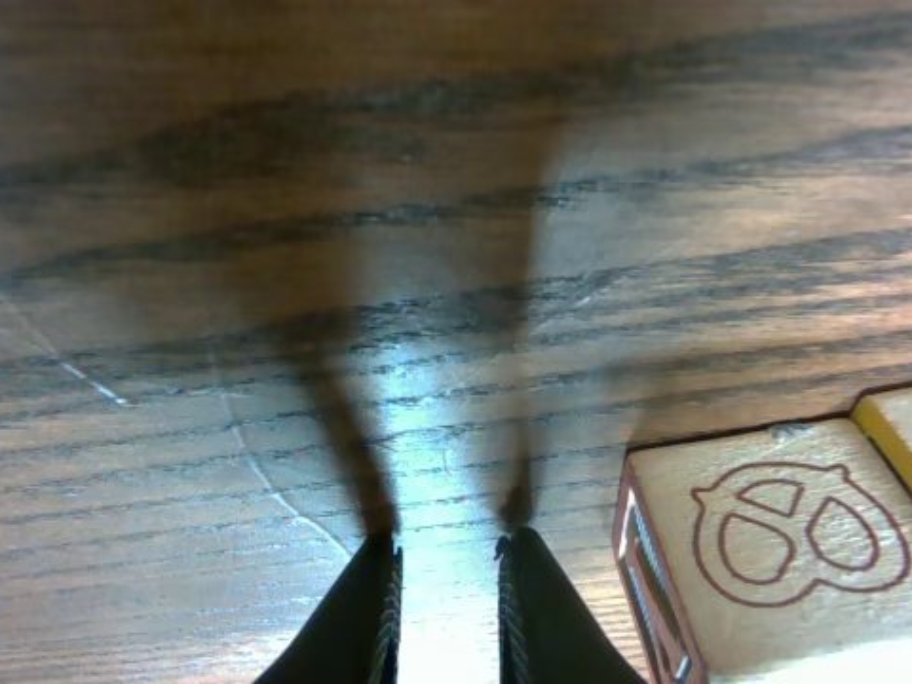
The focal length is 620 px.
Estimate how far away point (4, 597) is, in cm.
9.6
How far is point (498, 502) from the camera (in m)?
0.089
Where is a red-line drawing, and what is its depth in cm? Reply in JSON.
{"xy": [781, 496], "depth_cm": 7.6}
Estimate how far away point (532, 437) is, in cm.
7.9
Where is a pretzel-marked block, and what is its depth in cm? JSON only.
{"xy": [798, 586], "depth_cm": 6.9}
